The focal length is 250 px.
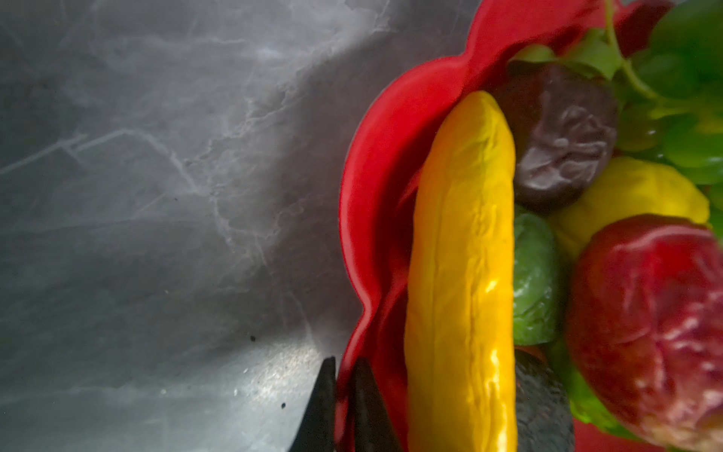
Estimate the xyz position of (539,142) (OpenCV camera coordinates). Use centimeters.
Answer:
(6.6, -2.7, 8.8)

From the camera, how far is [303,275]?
0.405ft

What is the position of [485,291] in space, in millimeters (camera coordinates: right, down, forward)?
(36, 16, 67)

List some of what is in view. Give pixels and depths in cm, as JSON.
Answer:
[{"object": "red dish", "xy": [376, 156], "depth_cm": 8.2}]

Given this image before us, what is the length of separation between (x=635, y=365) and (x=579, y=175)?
0.060 m

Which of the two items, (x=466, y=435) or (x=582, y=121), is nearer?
(x=466, y=435)

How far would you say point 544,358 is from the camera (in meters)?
0.106

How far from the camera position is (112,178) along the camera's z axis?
0.101 metres

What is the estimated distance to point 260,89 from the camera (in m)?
0.114

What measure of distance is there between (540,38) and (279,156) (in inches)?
4.73

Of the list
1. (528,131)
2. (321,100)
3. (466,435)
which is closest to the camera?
(466,435)

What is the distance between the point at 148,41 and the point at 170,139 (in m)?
0.037

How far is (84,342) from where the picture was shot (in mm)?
101

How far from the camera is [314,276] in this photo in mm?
125

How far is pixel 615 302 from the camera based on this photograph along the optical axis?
0.078 m

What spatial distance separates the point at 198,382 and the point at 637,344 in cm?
16.1

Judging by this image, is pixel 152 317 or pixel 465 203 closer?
pixel 465 203

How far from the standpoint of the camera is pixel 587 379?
8.8 cm
